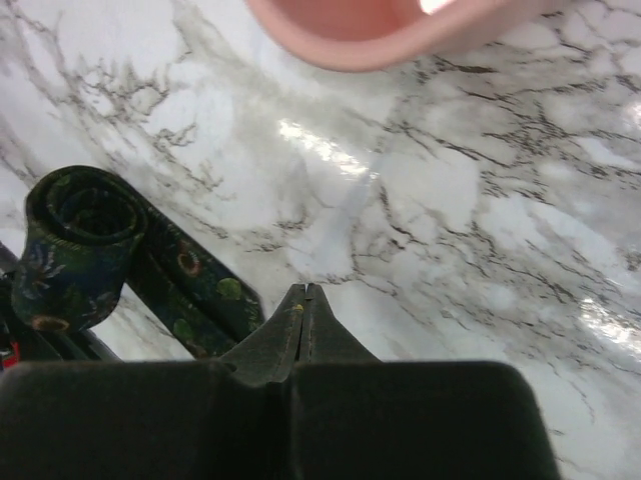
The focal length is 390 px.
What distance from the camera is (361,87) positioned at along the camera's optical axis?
0.521ft

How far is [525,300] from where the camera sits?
154 millimetres

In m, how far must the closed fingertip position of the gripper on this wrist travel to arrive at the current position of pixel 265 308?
0.079

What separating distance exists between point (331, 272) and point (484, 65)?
0.109 metres

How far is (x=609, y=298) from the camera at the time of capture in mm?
140

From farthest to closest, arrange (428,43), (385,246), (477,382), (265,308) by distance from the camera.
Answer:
(265,308) → (385,246) → (428,43) → (477,382)

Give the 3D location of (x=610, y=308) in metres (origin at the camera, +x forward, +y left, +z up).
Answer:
(0.140, -0.104, -0.024)

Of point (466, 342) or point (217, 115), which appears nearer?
point (466, 342)

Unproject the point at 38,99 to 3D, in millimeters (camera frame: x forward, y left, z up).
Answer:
(264, 193, 97)

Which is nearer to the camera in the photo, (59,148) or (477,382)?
(477,382)

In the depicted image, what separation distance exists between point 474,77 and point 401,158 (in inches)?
1.54

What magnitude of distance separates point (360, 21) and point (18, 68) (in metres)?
0.276

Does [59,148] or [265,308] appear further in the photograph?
[59,148]

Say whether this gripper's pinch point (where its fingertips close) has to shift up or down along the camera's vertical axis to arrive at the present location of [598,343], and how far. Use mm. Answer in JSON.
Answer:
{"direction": "down", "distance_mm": 18}

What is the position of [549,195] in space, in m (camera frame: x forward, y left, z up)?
(0.139, -0.080, 0.017)

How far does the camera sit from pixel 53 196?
0.208 metres

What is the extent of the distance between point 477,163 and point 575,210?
0.122ft

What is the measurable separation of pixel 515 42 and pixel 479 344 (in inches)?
4.62

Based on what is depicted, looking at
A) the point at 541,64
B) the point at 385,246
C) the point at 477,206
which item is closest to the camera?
the point at 541,64

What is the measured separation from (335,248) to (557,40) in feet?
0.380

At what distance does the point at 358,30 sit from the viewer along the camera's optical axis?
8.8 centimetres

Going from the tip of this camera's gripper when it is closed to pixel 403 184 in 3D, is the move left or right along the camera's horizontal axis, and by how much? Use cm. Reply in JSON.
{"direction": "right", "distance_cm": 3.9}

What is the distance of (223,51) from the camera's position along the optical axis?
0.603 ft

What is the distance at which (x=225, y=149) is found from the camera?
201 millimetres

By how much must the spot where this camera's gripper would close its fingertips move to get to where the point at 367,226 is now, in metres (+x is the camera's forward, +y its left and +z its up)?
(0.027, -0.026, 0.027)

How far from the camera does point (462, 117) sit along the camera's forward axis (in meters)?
0.145

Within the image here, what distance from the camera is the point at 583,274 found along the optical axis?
14.1 cm
